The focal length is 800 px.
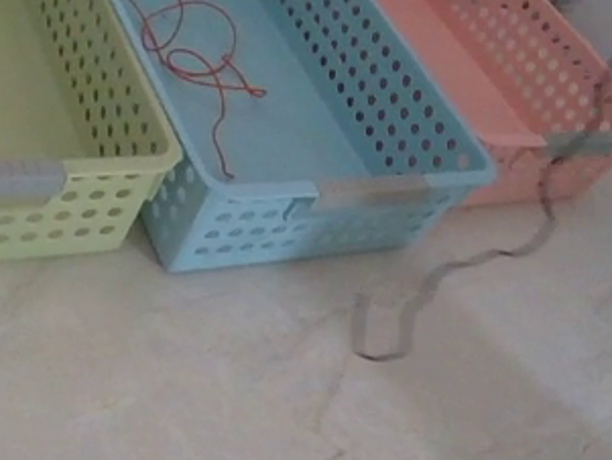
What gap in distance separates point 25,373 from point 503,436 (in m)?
0.28

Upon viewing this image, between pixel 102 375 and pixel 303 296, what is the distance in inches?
5.68

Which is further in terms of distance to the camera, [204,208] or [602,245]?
[602,245]

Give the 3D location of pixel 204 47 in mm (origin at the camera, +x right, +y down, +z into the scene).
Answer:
(-77, -135, 599)

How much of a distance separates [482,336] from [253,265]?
0.526 ft

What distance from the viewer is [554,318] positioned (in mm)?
579

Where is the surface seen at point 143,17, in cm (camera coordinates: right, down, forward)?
(-12.1, -15.7, 58.9)

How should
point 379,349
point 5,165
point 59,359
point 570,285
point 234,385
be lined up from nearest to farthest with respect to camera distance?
1. point 5,165
2. point 59,359
3. point 234,385
4. point 379,349
5. point 570,285

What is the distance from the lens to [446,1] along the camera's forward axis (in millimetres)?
802

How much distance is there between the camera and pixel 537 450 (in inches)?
19.23

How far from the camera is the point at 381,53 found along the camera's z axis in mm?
576

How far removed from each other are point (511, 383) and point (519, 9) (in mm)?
370

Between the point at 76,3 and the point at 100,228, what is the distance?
6.15 inches

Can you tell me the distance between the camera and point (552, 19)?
2.358 feet

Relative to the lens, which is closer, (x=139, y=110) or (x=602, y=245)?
(x=139, y=110)

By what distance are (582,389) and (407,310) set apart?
0.13 meters

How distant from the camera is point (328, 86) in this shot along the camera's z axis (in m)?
0.62

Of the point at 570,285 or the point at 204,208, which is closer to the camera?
the point at 204,208

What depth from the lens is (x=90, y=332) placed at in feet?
1.31

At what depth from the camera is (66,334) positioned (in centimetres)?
39.1

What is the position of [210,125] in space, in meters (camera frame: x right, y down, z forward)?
(-0.066, -0.071, 0.546)

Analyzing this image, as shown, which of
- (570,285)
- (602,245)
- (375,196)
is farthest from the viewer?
(602,245)

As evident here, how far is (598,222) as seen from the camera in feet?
2.27
